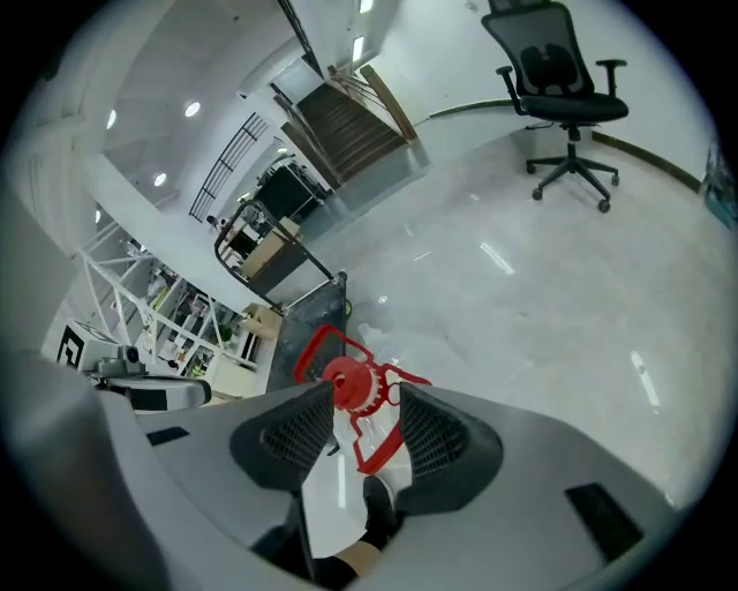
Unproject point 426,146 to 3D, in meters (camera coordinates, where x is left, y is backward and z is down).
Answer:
(-0.691, -1.487, -1.672)

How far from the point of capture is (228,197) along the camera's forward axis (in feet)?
18.379

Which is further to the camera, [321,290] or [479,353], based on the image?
[321,290]

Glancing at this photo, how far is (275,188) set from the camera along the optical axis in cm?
208.6

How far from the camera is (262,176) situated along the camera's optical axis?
7.862 ft

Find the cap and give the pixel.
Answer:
(349,384)

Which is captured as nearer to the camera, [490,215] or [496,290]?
[496,290]

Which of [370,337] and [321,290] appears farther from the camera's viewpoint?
[321,290]

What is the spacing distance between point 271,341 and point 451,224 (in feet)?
5.931

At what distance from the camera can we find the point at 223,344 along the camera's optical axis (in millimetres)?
1411

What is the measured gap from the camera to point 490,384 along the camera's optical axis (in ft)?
1.544

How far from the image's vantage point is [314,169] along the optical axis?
7.474ft

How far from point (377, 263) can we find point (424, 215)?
0.490 metres

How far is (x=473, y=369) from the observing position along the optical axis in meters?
0.531

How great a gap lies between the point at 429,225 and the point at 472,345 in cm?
83.7

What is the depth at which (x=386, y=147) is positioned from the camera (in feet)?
7.203

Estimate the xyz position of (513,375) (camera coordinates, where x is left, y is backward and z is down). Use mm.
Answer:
(-495, -437, 256)

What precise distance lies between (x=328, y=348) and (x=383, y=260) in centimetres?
70.7

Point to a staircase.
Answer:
(345, 121)
